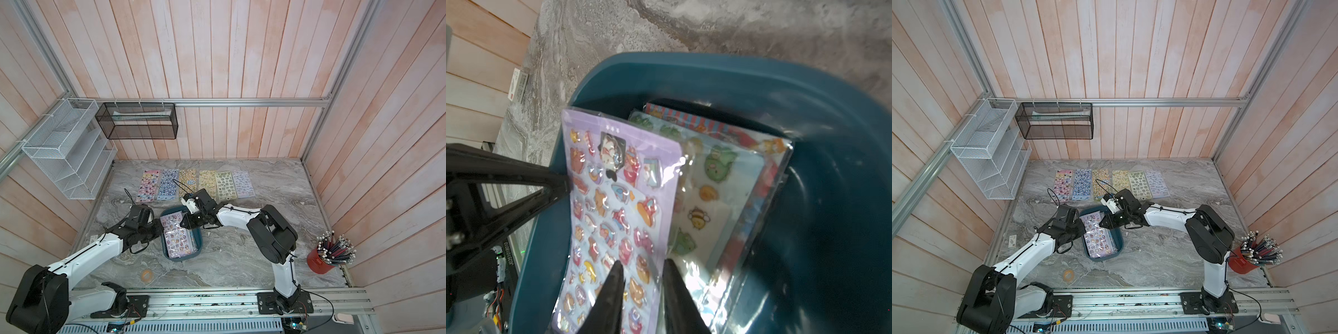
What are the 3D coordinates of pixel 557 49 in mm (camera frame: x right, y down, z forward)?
(-173, -170, 266)

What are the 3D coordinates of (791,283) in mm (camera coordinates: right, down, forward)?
(66, 59, 112)

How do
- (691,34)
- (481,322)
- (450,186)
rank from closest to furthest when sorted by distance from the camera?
(450,186) < (691,34) < (481,322)

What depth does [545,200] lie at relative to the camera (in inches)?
4.81

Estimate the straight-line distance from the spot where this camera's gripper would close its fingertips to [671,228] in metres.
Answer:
0.027

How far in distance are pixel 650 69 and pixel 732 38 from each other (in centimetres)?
7.6

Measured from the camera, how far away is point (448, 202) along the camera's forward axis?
0.279ft

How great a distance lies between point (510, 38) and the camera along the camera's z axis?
1.154ft

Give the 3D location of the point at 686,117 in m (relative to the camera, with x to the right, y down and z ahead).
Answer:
(0.010, -0.030, 0.121)

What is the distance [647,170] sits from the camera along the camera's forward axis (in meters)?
0.100

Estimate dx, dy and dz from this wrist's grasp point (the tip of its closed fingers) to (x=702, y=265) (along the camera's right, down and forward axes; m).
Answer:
(0.030, 0.001, 0.012)

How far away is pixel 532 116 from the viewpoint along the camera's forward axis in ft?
0.959

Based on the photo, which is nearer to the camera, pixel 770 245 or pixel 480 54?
pixel 770 245

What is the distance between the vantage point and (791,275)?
0.112 m

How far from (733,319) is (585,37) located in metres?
0.307

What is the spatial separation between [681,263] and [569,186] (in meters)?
0.093

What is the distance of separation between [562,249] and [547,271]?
0.068 feet

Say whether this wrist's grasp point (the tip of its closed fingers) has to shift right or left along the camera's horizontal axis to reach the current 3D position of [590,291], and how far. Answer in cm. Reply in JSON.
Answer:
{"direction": "left", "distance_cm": 5.2}

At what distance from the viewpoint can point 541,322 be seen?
0.161 meters

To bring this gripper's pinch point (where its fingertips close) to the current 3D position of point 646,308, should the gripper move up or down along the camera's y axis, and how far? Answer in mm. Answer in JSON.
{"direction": "down", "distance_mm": 32}

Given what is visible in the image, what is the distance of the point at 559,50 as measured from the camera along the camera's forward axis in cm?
26.2

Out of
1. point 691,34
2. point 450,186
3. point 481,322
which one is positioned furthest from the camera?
point 481,322

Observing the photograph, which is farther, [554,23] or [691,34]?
[554,23]

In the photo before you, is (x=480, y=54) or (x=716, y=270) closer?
(x=716, y=270)

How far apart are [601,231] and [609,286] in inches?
2.42

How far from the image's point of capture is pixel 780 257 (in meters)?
0.115

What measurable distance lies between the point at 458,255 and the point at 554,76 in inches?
9.96
